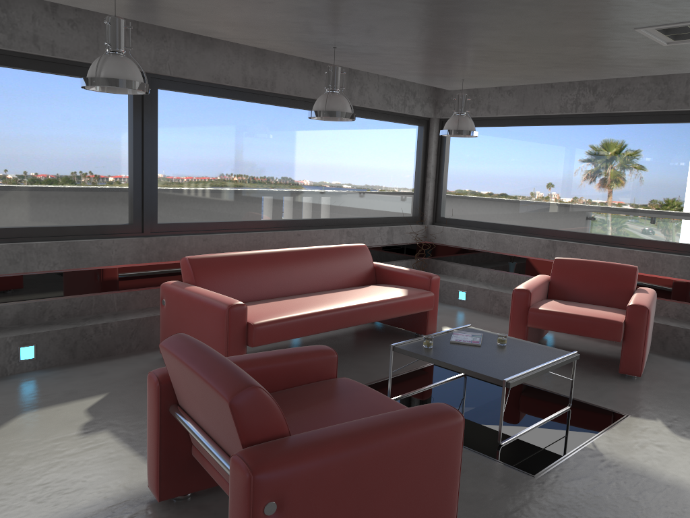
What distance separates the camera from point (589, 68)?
16.8 ft

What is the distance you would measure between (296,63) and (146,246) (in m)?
2.58

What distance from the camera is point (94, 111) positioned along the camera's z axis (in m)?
5.21

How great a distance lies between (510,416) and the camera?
4.26 m

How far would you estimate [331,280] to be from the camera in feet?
19.9

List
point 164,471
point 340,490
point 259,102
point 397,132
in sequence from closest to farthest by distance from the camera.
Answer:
point 340,490 → point 164,471 → point 259,102 → point 397,132

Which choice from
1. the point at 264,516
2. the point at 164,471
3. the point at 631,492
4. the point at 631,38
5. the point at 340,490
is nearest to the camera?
the point at 264,516

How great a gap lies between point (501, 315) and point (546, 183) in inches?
67.9

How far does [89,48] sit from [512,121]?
5.03m

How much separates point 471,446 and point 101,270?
3500mm

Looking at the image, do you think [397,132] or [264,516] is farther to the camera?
[397,132]

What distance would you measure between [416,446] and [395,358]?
120 inches

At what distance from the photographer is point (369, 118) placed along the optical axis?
24.8 feet

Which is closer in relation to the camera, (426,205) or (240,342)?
(240,342)

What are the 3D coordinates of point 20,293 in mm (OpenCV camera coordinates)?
(-2634, 282, 4851)

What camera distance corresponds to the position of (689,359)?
19.3 feet

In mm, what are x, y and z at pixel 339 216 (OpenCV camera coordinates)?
(-63, -536, 7489)

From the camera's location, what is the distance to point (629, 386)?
16.5 feet

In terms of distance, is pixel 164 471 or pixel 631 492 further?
pixel 631 492

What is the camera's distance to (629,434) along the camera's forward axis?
4041 millimetres

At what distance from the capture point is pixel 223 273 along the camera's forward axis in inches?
205

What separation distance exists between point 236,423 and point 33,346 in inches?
128

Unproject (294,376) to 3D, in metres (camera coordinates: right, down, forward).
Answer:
(-0.27, 0.63, 3.23)
